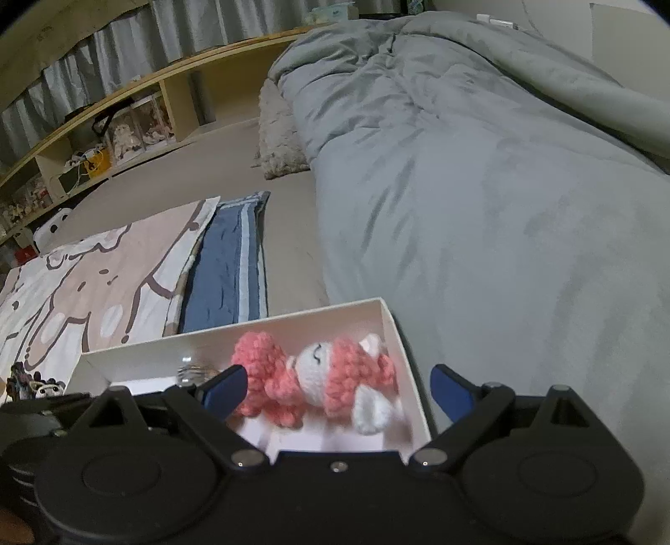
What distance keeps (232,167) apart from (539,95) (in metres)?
0.68

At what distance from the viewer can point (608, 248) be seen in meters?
0.11

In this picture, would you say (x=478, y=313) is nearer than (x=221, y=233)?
Yes

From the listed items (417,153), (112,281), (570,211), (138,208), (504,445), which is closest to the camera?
(504,445)

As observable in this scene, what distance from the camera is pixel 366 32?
20.04 inches

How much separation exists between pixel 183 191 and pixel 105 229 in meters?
0.22

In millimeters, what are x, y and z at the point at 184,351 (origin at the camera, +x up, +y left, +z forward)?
(-53, 136, 239)

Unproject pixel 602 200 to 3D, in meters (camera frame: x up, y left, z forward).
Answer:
(0.055, -0.160, 0.135)

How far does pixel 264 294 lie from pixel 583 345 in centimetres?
31.6

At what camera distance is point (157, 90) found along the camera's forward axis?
30.65 inches

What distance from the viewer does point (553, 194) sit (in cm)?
15.2

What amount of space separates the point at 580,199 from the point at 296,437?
0.25m

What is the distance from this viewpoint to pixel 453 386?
0.11 meters

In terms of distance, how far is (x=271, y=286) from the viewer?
0.36m

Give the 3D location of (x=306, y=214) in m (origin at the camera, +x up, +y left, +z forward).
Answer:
(0.118, 0.058, 0.482)

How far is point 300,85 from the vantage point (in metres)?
0.51

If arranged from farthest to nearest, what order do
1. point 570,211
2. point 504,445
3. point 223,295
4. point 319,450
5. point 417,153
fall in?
point 223,295
point 417,153
point 319,450
point 570,211
point 504,445

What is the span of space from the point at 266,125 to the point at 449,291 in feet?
2.10

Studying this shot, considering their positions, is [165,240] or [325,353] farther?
[165,240]

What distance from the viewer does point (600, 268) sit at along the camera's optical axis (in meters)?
0.11

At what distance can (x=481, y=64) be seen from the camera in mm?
389

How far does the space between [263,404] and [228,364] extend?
0.06m

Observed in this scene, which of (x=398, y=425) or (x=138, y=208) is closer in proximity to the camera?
(x=398, y=425)
